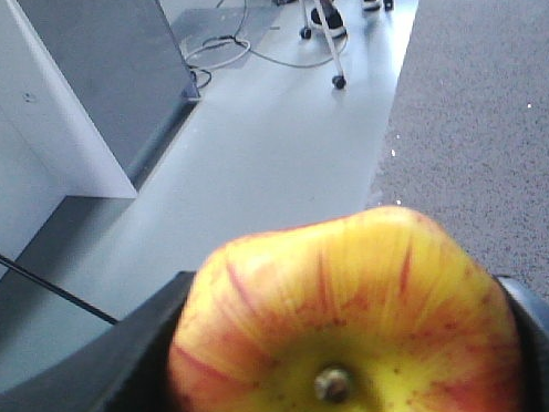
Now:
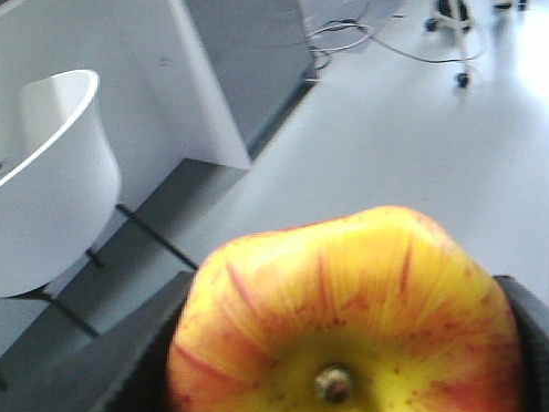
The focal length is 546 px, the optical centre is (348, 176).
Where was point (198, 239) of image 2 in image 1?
[87, 279]
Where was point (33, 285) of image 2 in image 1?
out of view
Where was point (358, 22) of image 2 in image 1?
[236, 38]
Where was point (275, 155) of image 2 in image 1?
[162, 179]
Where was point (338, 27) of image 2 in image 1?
[216, 44]
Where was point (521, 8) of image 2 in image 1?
[388, 9]
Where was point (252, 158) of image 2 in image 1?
[137, 187]
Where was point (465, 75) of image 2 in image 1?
[341, 78]
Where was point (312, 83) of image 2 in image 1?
[195, 102]
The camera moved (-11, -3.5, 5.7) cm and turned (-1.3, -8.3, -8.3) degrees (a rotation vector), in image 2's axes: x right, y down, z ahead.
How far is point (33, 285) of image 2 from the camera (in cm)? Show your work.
Same point in image 1: out of view, so can't triangulate
Depth ≈ 116.4 cm
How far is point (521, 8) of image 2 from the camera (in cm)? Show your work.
Same point in image 1: (388, 9)
Lens distortion: small
Corrected for the turn = (388, 9) rotated by (1.3, 8.3, 8.3) degrees = (495, 5)
Parallax in x = 495 - 521 = -26 px
Pixels from centre = 495 - 348 = 147 px
Depth = (focal length × move right - pixels from centre × move ahead) / parallax = (546 × (-11) - 147 × 5.7) / (-26) = (-6006 - 837.9) / (-26) = -6843.9 / (-26) = 263.2 cm
